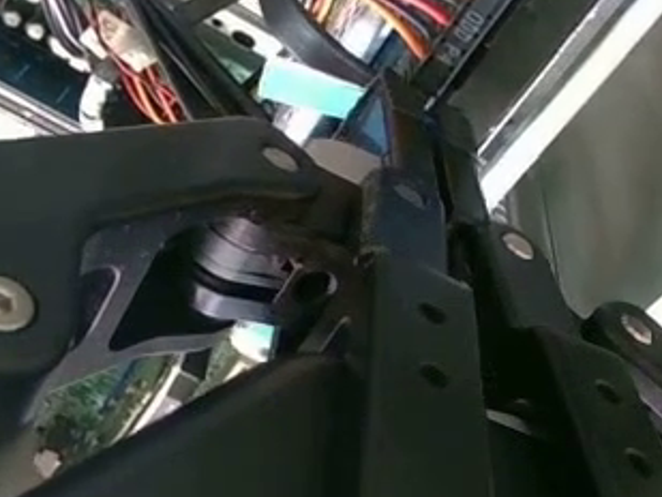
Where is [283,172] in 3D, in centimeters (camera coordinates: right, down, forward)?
(-0.6, -1.0, 11.2)

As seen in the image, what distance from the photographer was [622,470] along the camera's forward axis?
8.2cm

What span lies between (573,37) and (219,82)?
0.131 m

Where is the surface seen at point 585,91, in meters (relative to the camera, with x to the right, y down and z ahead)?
(0.048, -0.029, 0.156)

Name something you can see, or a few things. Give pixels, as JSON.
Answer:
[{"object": "small black wire connector", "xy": [474, 26]}]

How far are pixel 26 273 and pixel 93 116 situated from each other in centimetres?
19.6

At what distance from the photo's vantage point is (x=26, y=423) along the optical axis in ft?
0.240

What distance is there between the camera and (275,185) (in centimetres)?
10.9

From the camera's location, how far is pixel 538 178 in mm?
313

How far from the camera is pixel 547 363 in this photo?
9.6 centimetres

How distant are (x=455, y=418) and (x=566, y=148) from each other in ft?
0.795

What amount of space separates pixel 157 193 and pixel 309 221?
2.5cm

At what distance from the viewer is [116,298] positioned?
3.81 inches

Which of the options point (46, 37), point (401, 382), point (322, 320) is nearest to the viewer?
point (401, 382)

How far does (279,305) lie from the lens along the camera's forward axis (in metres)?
0.110

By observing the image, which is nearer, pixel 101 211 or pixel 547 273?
pixel 101 211

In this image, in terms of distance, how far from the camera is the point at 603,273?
0.791 ft
